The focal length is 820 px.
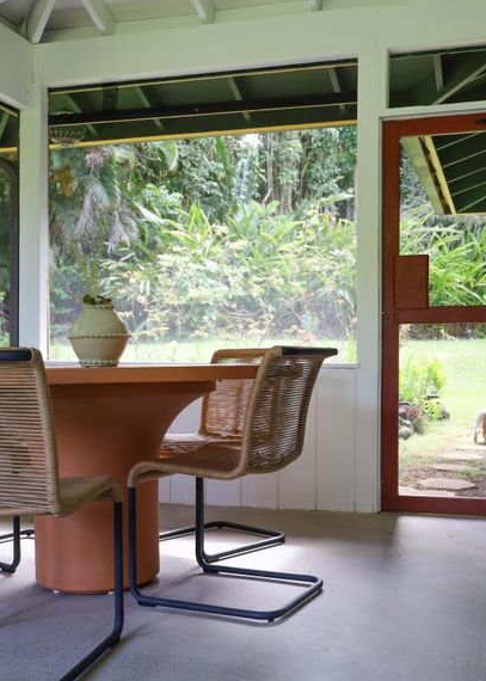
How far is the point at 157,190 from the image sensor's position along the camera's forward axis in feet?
16.1

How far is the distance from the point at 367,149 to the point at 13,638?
10.2 ft

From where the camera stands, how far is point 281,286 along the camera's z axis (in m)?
4.68

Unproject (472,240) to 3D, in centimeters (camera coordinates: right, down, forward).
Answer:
(122, -53, 436)

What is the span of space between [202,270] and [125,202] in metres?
0.65

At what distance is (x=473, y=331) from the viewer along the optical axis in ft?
14.3

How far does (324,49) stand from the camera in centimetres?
454

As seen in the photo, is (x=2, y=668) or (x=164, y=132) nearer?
(x=2, y=668)

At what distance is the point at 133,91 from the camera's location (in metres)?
5.02

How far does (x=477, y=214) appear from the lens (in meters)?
4.34

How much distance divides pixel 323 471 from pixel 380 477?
310 mm

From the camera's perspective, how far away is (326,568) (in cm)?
330

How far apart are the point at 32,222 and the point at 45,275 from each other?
33cm

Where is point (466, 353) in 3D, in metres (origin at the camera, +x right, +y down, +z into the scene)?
(1.18, 0.07, 4.37)

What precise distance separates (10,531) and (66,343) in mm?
1366

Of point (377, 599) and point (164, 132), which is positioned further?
point (164, 132)

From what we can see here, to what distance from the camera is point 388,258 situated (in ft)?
14.7

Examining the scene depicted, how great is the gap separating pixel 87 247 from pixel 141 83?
1060mm

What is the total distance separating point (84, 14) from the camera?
4.98 m

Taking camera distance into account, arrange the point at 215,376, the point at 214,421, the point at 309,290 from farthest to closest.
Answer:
the point at 309,290 > the point at 214,421 > the point at 215,376

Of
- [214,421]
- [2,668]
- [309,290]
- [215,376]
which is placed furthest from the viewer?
[309,290]

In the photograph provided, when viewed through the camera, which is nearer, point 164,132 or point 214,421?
point 214,421

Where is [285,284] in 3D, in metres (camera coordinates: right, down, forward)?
(0.24, -0.32, 4.67)
